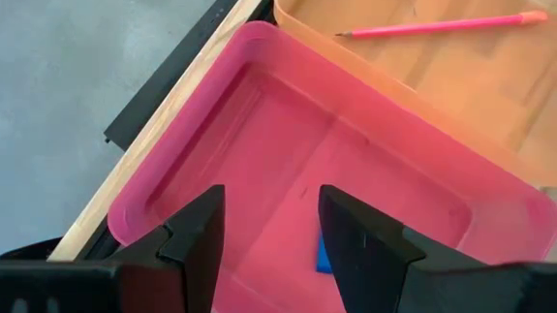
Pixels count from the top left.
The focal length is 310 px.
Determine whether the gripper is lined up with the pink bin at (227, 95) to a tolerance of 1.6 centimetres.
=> no
